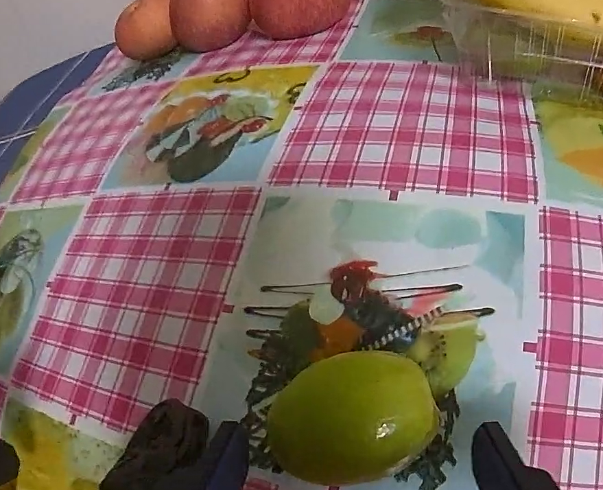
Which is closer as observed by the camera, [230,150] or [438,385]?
[438,385]

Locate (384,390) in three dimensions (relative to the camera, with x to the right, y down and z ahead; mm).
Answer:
(22, 38, 104)

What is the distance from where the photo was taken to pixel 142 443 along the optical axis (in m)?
0.13

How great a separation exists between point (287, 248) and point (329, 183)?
38 mm

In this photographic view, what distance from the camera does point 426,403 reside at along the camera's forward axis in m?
0.10

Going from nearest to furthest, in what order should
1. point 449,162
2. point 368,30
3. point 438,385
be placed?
point 438,385, point 449,162, point 368,30

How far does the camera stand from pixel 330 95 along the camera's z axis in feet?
0.79

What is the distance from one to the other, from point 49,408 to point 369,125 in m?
0.22

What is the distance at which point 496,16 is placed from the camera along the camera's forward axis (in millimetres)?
177

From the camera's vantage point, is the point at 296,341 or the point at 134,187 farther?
the point at 134,187

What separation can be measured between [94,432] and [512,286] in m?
0.19

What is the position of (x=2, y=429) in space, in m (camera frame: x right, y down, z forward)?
(-0.170, 0.089, 0.173)

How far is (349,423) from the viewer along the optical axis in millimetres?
101

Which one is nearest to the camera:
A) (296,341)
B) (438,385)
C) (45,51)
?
(438,385)

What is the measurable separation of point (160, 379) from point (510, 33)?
9.36 inches

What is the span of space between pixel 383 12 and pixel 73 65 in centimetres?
40.1

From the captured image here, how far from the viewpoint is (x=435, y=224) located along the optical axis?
168mm

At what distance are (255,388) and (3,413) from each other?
0.16 meters

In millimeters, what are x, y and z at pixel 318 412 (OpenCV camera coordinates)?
(4, 44, 105)

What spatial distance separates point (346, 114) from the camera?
0.23 m

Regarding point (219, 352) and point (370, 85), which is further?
point (370, 85)

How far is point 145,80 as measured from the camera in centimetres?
33.9

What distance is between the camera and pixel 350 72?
0.26m
